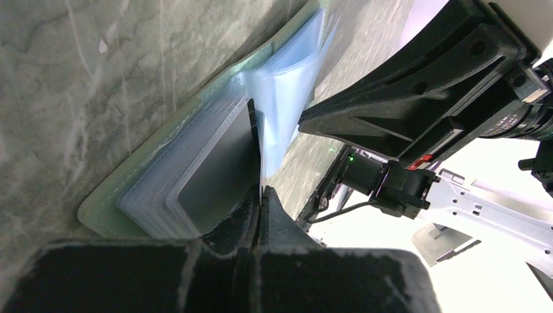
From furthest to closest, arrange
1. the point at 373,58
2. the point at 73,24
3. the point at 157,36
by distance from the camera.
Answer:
the point at 373,58 → the point at 157,36 → the point at 73,24

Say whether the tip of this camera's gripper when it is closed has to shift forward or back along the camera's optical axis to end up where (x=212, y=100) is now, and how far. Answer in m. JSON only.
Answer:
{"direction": "back", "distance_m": 0.033}

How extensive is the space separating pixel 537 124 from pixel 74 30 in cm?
26.3

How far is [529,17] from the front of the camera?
0.148 metres

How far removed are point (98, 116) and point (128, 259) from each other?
2.45 inches

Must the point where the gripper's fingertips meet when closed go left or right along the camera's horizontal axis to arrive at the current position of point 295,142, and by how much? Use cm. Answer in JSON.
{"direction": "right", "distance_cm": 2.3}

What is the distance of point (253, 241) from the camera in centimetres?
7.9

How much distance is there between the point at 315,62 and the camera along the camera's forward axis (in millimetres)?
173

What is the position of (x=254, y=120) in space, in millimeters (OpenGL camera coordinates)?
(-10, 17, -130)

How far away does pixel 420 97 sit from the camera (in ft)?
0.537

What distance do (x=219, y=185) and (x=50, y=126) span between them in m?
0.061

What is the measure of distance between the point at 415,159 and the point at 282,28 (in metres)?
0.131

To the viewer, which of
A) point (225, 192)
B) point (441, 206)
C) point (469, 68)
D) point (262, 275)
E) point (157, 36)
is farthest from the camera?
point (441, 206)

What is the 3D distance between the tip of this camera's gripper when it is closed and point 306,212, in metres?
0.302

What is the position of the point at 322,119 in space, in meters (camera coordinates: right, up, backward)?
(0.032, 0.026, -0.193)

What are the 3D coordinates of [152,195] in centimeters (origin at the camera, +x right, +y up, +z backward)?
(-3.9, -1.2, -9.0)

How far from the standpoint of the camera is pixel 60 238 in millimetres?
86

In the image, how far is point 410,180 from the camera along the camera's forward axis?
443 millimetres

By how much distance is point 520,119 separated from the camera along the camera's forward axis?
0.611ft

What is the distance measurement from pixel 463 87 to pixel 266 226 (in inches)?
5.68

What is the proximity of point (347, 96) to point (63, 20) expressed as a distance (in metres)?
0.159

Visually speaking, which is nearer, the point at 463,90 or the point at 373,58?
the point at 463,90

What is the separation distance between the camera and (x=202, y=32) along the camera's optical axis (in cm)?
10.0

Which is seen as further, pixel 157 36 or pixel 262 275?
pixel 157 36

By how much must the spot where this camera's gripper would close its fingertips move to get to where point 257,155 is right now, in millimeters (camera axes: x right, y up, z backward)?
(-3, 19, 6)

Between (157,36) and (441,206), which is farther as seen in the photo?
(441,206)

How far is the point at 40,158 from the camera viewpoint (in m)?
0.071
